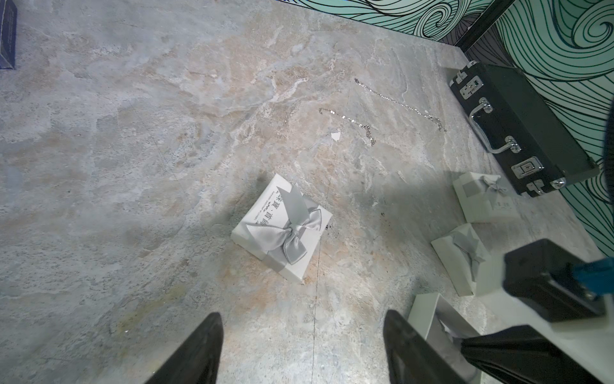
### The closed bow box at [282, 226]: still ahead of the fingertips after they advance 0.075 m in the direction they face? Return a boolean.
true

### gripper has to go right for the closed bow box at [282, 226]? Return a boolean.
false

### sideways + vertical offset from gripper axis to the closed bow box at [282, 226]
left 0.019 m, then down 0.028 m

